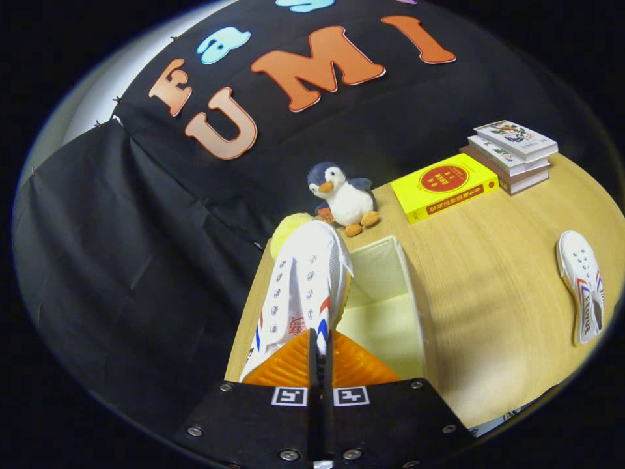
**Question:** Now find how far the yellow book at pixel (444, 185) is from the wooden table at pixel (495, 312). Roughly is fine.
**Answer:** That's roughly 36cm.

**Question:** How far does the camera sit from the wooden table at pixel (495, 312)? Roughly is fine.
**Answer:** Depth: 21cm.

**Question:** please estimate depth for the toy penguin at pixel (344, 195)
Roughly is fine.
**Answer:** About 54cm from the camera.

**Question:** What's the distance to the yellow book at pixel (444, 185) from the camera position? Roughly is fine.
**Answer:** That's 44cm.

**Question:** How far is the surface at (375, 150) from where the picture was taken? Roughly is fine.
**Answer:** Somewhere near 67cm.

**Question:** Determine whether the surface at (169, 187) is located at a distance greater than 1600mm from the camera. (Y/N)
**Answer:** N

